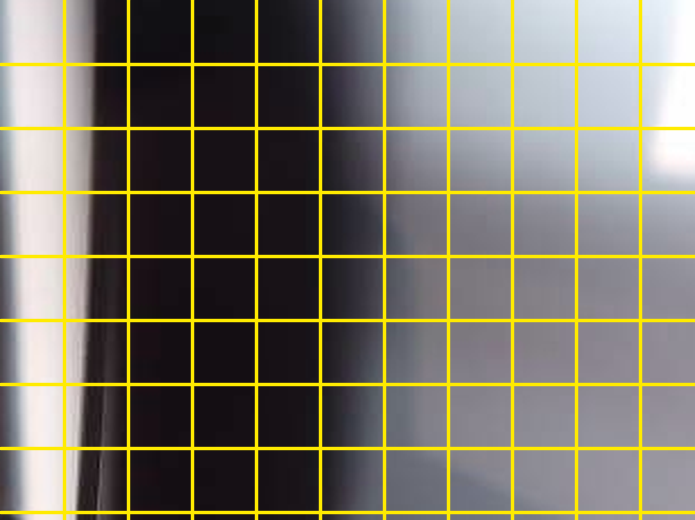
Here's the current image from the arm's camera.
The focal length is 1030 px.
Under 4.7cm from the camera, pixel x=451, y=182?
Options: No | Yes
No
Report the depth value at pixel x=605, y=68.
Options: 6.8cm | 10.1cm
10.1cm
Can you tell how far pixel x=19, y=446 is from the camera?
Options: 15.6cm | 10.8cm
15.6cm
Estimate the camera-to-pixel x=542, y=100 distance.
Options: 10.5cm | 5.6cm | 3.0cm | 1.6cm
10.5cm
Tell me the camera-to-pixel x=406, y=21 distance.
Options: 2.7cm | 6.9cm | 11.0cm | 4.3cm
11.0cm
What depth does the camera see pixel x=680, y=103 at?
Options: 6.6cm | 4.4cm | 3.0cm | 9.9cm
9.9cm
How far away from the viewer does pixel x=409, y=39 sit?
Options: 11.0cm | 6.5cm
11.0cm
